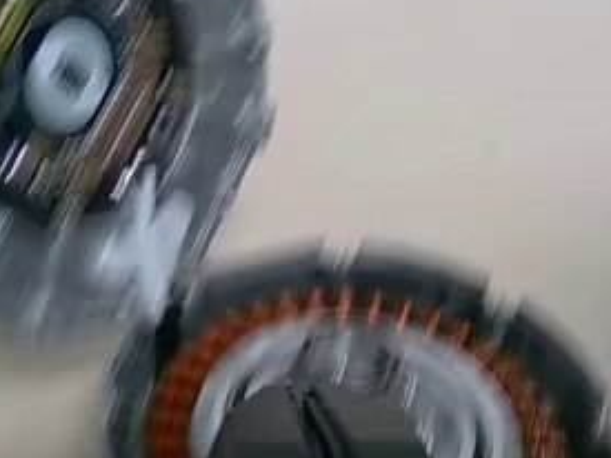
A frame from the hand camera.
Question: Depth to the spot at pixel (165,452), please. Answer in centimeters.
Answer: Approximately 15.0 centimeters

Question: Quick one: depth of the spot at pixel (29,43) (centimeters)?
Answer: Approximately 14.8 centimeters

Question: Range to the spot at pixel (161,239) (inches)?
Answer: Approximately 6.6 inches

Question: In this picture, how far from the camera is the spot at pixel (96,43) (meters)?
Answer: Approximately 0.157 meters

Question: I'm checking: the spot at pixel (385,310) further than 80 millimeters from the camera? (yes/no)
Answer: Yes

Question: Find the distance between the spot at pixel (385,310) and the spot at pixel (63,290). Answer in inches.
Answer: Approximately 2.6 inches

